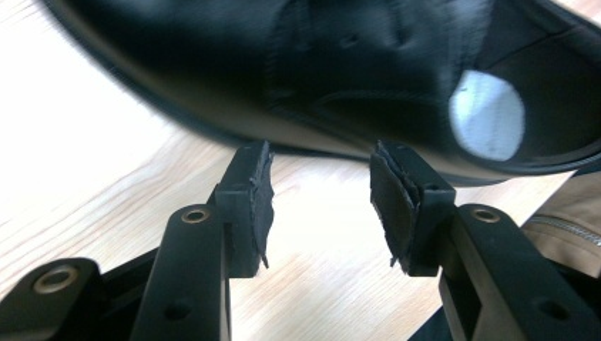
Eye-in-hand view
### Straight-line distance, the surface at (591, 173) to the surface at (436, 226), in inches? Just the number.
13.6

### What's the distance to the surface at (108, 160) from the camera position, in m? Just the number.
0.175

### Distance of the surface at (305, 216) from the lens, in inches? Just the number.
7.7

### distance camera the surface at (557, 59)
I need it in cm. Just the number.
15.0

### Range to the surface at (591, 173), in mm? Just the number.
308

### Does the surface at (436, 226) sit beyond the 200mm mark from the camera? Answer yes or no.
no

